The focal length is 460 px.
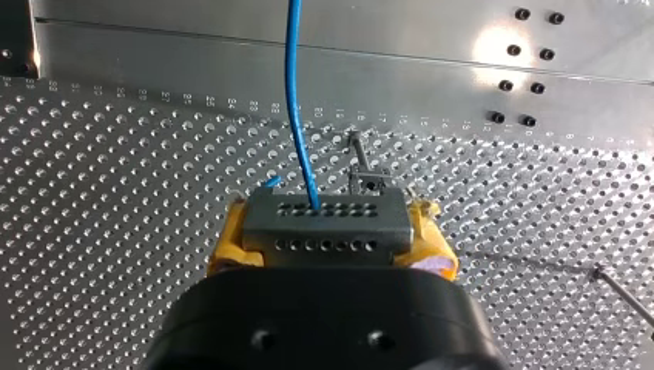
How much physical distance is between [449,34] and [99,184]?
36.3 cm

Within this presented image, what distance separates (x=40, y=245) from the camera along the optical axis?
1.595ft

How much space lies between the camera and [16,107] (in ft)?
1.414

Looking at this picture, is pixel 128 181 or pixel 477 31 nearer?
pixel 477 31

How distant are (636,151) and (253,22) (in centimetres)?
38.6

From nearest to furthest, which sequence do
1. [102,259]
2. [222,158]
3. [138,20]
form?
[138,20]
[222,158]
[102,259]

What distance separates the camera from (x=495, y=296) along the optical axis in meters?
0.517

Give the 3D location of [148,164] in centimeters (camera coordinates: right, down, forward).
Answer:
(-17.7, -3.3, 45.7)

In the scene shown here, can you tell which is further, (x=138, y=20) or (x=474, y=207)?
(x=474, y=207)

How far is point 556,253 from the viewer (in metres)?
0.497

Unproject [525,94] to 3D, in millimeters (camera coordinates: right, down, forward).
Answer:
(183, -96, 435)

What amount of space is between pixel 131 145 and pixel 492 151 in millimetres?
349

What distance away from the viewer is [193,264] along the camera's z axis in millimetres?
497

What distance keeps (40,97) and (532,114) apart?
459mm

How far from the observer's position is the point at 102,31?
408 millimetres

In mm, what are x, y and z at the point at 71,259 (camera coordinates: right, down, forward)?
(-272, 65, 493)

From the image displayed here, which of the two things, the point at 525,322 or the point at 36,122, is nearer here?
the point at 36,122

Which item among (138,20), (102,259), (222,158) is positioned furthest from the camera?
(102,259)

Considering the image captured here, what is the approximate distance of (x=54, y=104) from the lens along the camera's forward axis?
1.414 ft

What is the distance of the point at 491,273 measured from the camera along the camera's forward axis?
0.505 meters

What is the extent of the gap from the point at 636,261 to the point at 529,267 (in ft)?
0.377

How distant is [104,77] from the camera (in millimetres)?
423

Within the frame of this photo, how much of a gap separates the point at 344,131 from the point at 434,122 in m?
0.086
